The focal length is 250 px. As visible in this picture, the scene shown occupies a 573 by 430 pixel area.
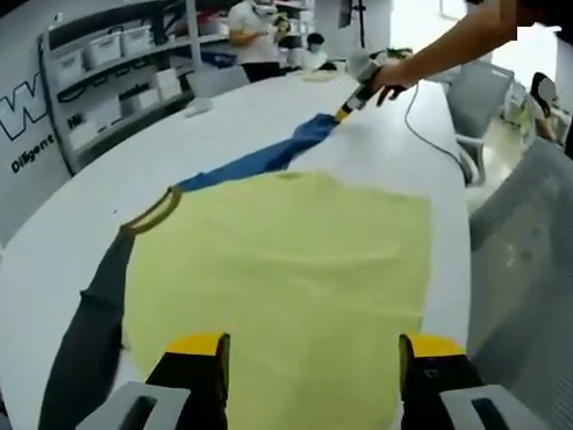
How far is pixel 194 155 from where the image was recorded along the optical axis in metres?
0.564

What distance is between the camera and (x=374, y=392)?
14.8cm

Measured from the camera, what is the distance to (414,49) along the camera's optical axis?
3.789 meters

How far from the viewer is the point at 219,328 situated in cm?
21.2

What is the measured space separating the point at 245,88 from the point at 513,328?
1.521 meters

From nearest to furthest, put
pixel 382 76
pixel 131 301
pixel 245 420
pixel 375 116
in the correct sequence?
pixel 245 420
pixel 131 301
pixel 382 76
pixel 375 116

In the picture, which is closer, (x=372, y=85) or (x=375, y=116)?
(x=372, y=85)

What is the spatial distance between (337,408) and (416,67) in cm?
57.3

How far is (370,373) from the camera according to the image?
0.162m

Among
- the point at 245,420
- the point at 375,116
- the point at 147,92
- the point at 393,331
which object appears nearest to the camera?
the point at 245,420

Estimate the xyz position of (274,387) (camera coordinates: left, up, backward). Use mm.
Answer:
(14, -138, -164)

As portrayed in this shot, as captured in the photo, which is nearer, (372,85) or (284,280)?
(284,280)

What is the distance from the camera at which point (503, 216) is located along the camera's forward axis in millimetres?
231

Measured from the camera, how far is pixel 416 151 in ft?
1.503

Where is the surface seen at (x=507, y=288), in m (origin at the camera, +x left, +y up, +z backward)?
(-0.233, -0.077, -0.175)

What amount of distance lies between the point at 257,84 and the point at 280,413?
162.6 centimetres

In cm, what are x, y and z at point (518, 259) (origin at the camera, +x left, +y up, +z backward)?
(-25.5, -4.7, -17.9)

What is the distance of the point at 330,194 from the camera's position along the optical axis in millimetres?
360

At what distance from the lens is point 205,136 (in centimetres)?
66.8

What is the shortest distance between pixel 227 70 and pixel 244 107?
0.731 meters

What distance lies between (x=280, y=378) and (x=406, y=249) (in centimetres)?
19.5

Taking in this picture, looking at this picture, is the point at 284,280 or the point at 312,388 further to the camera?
the point at 284,280

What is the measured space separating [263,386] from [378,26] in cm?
584.3
